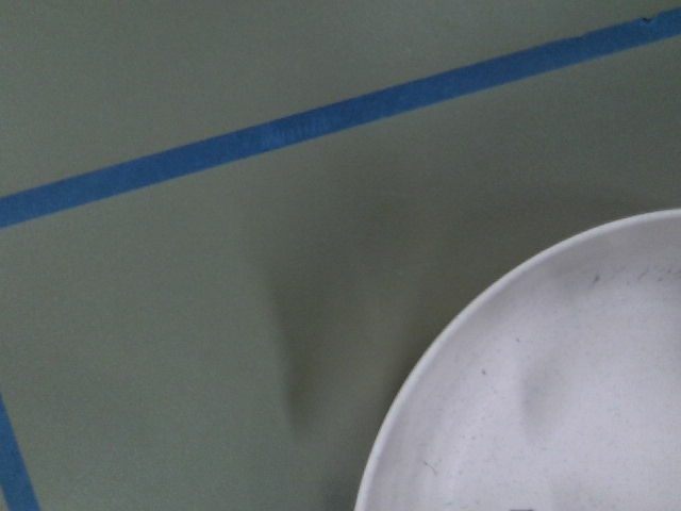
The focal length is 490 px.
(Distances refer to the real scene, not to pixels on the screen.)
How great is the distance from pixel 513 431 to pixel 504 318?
0.043 metres

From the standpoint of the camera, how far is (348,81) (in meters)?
0.177

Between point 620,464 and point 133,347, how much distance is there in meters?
0.180

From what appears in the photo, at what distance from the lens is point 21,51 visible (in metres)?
0.168

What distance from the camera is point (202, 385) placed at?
176mm

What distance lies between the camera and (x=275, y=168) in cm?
17.5

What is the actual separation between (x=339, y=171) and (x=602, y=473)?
145mm

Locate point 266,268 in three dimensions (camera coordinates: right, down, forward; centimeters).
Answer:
(-2.7, 0.4, 17.6)

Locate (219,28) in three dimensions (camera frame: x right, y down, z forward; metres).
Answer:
(-0.042, -0.080, 0.172)

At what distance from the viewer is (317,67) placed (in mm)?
176

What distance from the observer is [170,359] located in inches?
6.88

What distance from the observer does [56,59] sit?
0.553 ft

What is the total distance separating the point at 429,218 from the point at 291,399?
8.2 cm

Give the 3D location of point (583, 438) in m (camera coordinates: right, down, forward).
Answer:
(0.088, 0.065, 0.178)

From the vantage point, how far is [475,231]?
0.598 ft

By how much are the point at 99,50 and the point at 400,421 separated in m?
0.161

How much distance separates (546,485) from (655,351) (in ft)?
0.206

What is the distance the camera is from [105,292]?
17.2cm
